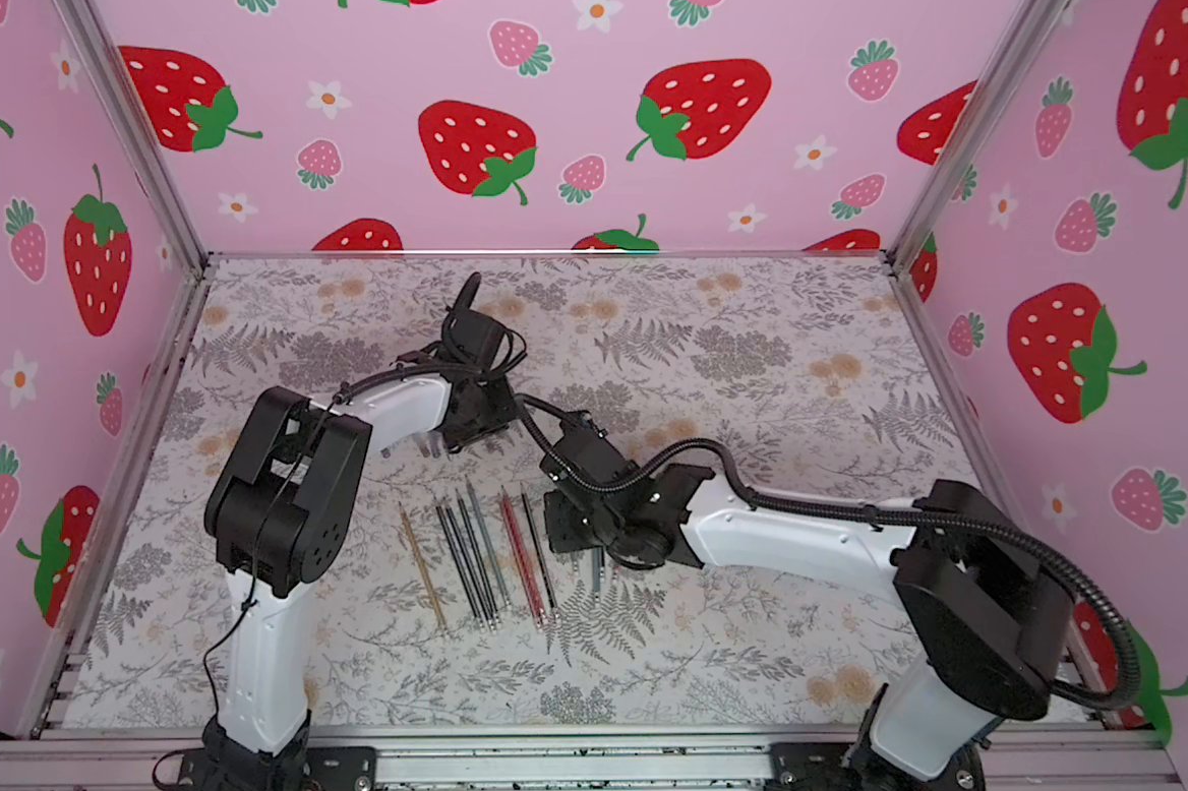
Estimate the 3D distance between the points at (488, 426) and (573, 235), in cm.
44.6
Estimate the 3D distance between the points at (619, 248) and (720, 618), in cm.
64.4
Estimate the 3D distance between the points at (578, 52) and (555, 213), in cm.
28.1
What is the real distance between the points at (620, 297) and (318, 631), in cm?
65.7
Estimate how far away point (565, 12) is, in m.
0.96
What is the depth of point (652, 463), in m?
0.68
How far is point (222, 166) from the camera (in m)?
1.13
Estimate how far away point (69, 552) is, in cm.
94.2
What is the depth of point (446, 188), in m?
1.17
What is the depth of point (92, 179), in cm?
99.4
